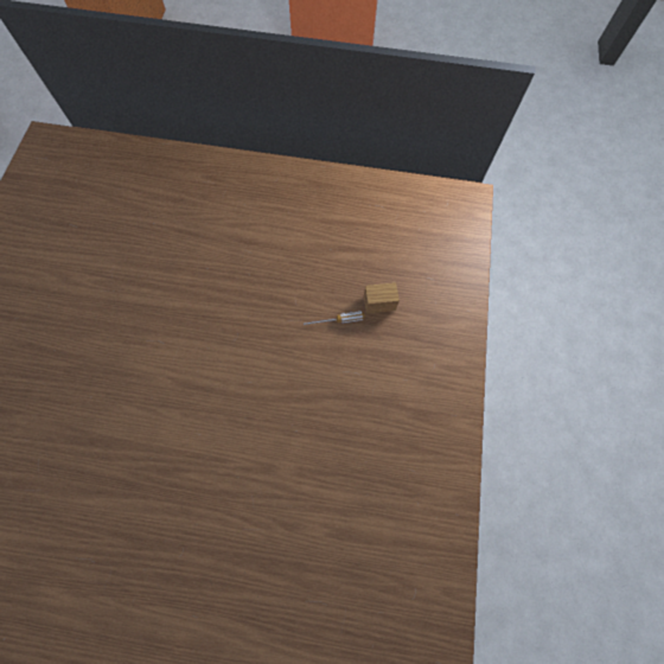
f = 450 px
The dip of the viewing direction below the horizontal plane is 69°.
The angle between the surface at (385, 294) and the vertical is 90°.
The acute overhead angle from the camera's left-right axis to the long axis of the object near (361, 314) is 9°.
